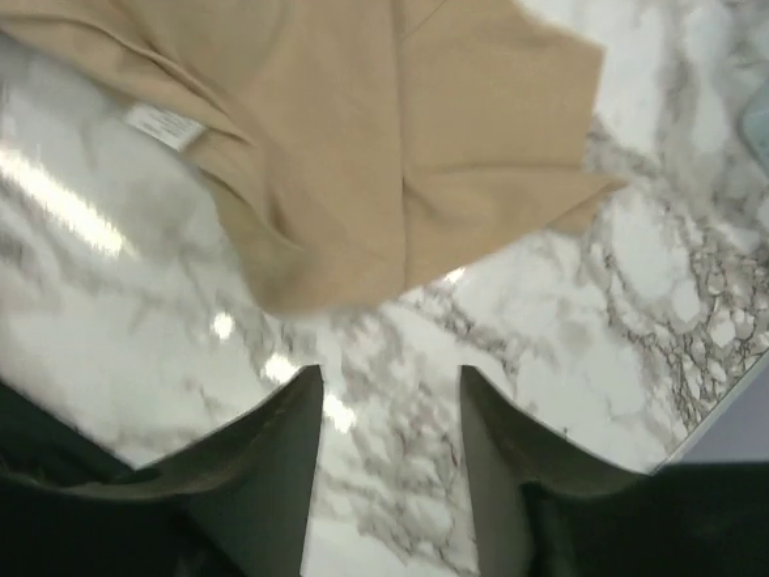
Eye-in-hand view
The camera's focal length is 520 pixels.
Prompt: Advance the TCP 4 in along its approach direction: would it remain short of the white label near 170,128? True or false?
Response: true

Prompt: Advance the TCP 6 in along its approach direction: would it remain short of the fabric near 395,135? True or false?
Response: true

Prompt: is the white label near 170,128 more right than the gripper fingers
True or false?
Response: false

